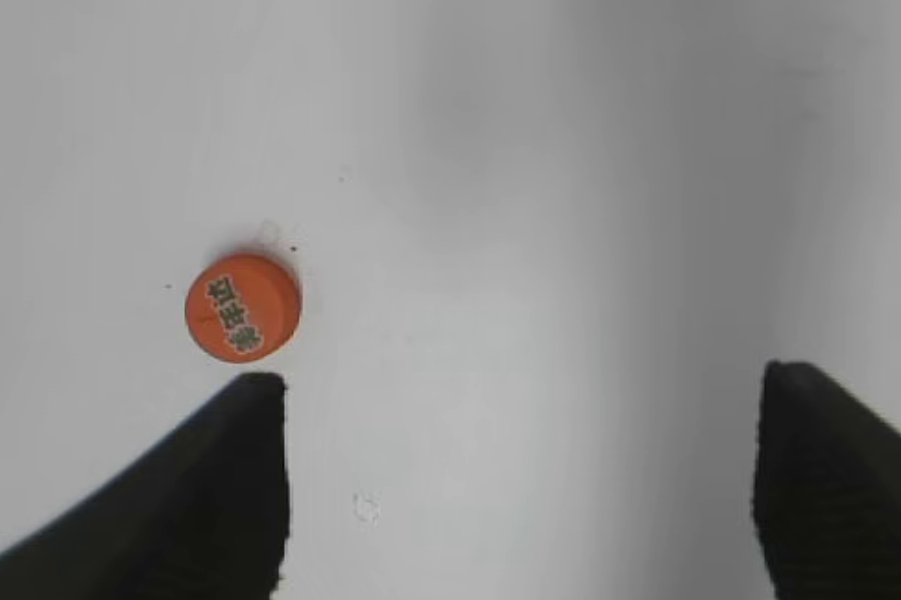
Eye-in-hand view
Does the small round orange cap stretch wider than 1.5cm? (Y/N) Y
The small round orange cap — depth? 24.7cm
